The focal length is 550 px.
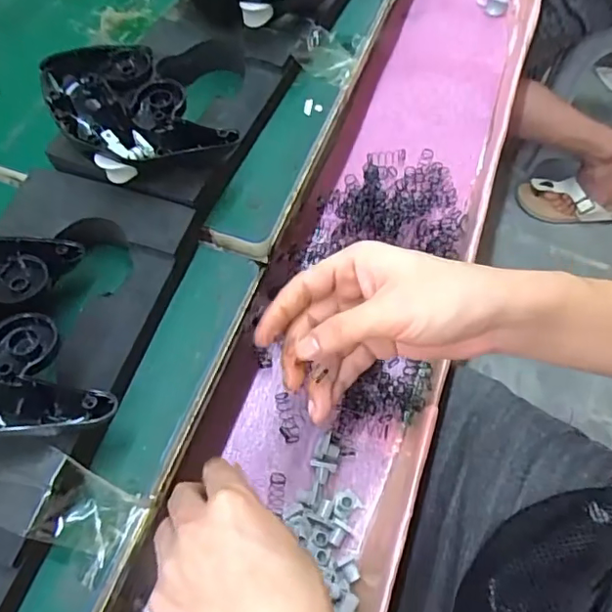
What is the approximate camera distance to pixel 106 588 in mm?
296

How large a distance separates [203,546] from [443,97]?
1.778ft

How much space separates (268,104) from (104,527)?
13.20 inches

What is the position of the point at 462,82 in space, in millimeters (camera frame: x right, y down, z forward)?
(184, -262, 641)

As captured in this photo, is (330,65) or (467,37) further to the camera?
(467,37)

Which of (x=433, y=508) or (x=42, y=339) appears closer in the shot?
(x=42, y=339)

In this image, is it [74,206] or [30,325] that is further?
[74,206]

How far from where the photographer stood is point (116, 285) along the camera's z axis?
365 millimetres

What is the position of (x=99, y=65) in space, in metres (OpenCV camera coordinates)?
(-0.153, -0.177, 0.404)

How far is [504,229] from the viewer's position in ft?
4.431

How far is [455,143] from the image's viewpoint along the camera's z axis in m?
0.596

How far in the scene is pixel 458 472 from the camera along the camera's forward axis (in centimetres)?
48.9

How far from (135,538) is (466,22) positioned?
68.8cm

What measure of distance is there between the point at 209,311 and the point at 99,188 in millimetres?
116

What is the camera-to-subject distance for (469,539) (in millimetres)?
456

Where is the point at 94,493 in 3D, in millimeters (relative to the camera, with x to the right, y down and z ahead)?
(-118, 104, 305)

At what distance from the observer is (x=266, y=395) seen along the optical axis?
0.448 metres

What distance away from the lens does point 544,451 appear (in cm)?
48.7

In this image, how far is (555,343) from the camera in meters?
0.338

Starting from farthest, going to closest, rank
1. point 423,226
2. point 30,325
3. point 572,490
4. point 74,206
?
1. point 423,226
2. point 572,490
3. point 74,206
4. point 30,325

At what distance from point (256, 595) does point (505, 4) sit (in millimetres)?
741

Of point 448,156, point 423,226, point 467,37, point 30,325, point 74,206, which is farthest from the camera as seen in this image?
point 467,37

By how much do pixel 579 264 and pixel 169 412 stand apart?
1.181m
